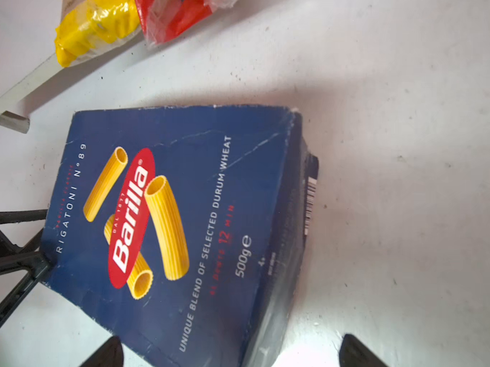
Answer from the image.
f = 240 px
(1) From the fingertips, how would one move along the gripper's axes to arrive at the Barilla box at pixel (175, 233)? Report lengths in metres.
Solution: left 0.028, then up 0.014, then forward 0.057
